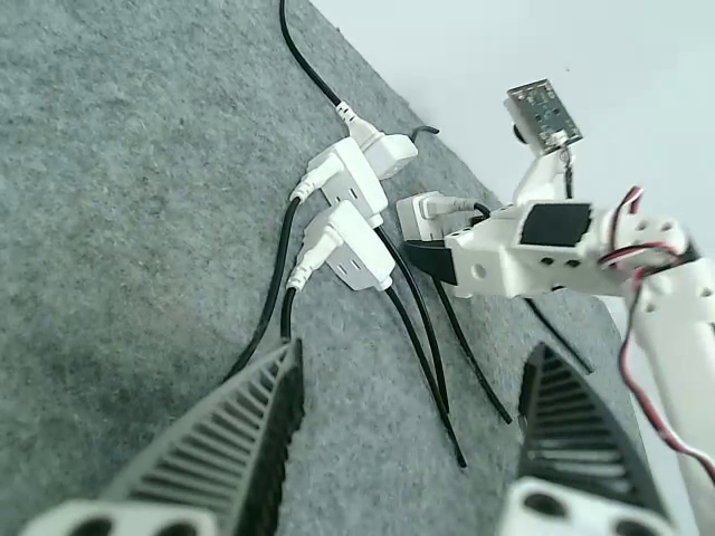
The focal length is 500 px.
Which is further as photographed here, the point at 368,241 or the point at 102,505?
the point at 368,241

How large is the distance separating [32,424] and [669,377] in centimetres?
25.2

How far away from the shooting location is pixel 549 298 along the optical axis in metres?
0.584

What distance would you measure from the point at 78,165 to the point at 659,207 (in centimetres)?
61.2

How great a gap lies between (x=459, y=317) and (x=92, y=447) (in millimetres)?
286

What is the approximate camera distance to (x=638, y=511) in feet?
0.238

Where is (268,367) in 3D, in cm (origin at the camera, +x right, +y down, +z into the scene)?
(-1.9, 2.1, 10.9)

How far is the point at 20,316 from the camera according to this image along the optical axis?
0.532 ft

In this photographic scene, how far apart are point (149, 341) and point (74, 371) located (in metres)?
0.029

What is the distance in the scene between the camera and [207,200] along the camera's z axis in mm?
242

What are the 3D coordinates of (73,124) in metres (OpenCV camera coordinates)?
(-0.113, -0.058, 0.203)

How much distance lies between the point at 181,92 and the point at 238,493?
0.229 metres

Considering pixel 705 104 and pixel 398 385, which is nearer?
pixel 398 385

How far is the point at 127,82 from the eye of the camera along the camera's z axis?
233 millimetres

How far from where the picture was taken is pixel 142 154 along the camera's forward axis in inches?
8.81

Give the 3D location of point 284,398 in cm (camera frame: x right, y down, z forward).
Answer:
(-1.5, 2.7, 10.6)

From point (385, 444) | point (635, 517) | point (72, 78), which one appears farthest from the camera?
point (385, 444)

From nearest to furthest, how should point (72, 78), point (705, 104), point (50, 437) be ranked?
1. point (50, 437)
2. point (72, 78)
3. point (705, 104)

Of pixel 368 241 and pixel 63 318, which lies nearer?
pixel 63 318

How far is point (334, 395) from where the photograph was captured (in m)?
0.256

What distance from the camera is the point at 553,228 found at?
26.2 centimetres

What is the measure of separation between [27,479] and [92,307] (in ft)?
0.192

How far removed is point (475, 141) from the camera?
1.705ft
